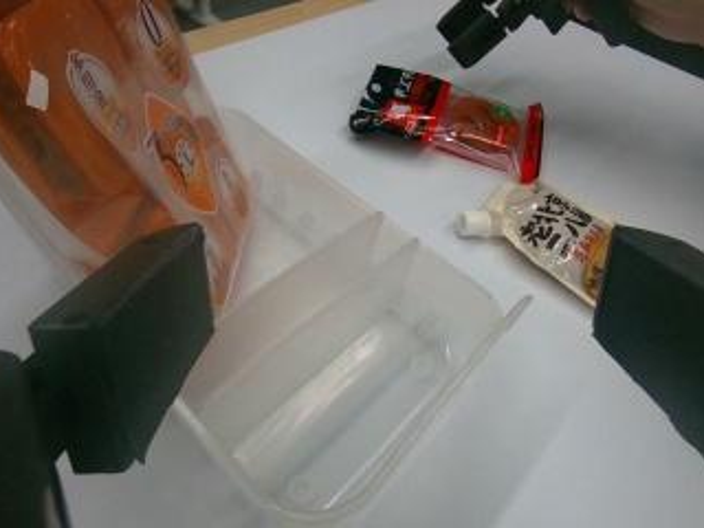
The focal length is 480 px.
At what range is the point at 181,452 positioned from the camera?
0.221 m

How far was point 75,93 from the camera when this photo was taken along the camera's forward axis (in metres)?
0.152

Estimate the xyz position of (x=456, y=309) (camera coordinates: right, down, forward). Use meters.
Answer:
(0.055, 0.024, 0.249)

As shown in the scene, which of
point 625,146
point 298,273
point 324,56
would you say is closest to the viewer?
point 298,273

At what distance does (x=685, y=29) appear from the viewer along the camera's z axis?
0.307m

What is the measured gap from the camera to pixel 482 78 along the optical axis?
470mm

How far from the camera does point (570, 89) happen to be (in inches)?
18.81

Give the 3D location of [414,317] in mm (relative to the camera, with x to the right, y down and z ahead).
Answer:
(36, 31, 275)

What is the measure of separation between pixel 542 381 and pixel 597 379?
34 millimetres

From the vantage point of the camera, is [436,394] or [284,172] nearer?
[436,394]

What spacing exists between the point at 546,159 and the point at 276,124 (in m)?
0.226

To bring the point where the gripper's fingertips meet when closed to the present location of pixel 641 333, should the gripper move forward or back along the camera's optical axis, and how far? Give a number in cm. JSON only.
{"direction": "back", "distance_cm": 2.8}

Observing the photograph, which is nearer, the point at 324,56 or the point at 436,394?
the point at 436,394

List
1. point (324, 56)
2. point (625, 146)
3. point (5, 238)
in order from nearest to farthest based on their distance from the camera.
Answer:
point (5, 238) → point (625, 146) → point (324, 56)

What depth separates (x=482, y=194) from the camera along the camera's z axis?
1.172ft

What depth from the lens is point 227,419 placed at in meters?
0.205

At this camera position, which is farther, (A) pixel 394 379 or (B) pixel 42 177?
(A) pixel 394 379

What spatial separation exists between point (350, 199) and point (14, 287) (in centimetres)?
19.0

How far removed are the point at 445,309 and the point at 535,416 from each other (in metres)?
0.074

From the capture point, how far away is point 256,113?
0.393 meters

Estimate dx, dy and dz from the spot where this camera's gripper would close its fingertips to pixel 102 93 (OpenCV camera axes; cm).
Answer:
(-10.1, -6.1, 5.7)

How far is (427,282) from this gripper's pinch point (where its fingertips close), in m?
0.143

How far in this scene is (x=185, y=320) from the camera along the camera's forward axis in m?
0.090

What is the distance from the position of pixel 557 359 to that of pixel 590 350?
2.4cm

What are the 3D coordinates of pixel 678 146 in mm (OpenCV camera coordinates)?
(307, -111, 432)

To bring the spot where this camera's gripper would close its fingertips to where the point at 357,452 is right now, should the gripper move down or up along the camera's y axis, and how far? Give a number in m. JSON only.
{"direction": "down", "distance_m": 0.088}

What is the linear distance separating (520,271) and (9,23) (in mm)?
280
